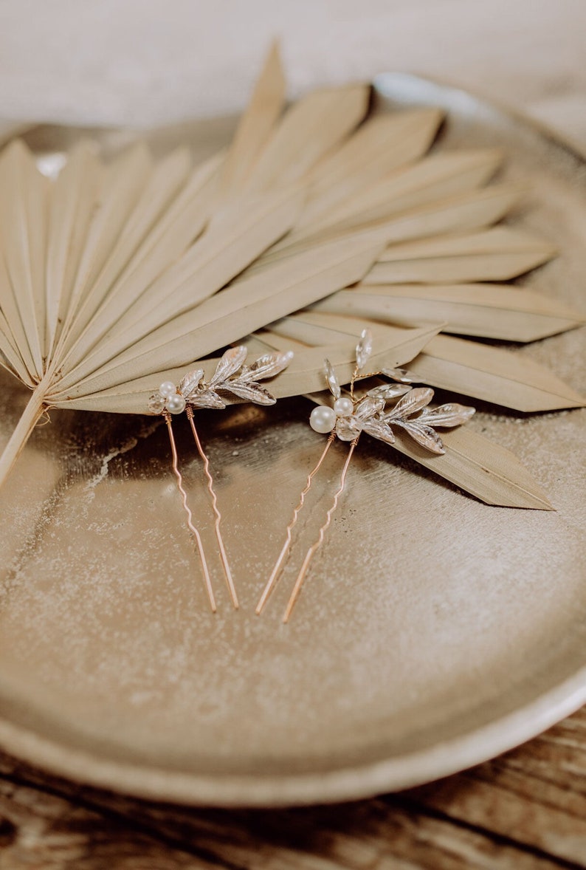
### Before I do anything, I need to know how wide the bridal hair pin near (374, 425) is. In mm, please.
Maybe 37 mm.

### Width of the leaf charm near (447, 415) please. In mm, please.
6 mm or so.

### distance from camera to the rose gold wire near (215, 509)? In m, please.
The rose gold wire near (215, 509) sits about 0.248 m away.

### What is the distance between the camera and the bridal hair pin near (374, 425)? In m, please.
I'd estimate 0.254 m.

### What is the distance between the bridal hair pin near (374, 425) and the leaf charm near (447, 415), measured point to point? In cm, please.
It comes to 2.0 cm.

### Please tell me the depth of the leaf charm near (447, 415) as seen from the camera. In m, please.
Its depth is about 0.251 m.

